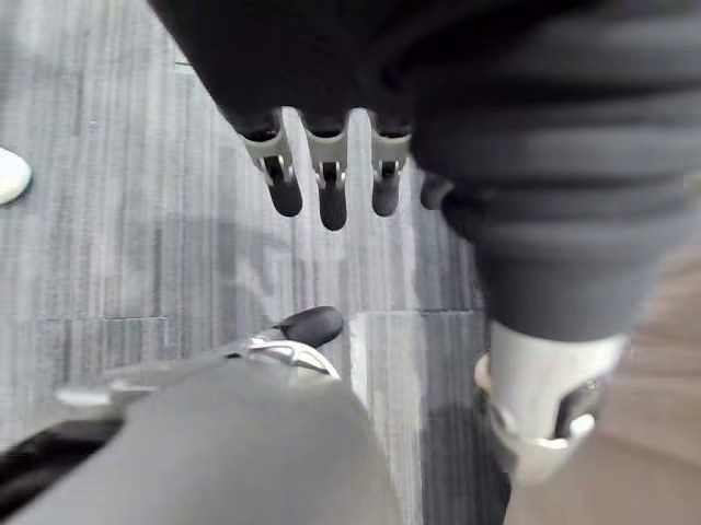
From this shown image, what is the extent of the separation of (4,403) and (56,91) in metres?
0.530

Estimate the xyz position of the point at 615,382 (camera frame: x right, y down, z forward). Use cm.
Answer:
(22.2, 9.6, 28.9)

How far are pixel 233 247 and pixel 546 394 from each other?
23.49 inches

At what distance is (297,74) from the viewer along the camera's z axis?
0.075 meters

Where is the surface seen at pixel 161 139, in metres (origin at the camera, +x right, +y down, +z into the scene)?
(-0.361, -0.244, 0.608)

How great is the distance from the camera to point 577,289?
0.197 ft

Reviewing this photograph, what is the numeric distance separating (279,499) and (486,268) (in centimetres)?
13.6

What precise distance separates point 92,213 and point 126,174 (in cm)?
8.8

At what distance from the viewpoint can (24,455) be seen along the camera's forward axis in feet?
0.465

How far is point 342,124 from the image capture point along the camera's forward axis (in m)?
0.127

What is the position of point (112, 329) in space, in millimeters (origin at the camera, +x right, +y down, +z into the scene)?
(-403, 94, 543)

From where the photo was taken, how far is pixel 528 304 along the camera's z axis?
66mm

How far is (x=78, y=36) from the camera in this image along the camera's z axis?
0.608 metres

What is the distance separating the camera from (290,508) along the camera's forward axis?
14.1 cm

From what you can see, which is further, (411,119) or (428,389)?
(428,389)

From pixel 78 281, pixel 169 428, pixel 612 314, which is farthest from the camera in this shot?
pixel 78 281

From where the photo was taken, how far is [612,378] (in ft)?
0.950

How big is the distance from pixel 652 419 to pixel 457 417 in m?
0.405

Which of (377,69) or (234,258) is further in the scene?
(234,258)

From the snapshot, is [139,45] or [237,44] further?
[139,45]

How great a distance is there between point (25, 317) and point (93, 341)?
109mm

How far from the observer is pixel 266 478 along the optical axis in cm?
14.9

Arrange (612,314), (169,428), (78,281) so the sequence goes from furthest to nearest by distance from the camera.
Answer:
(78,281) > (169,428) > (612,314)
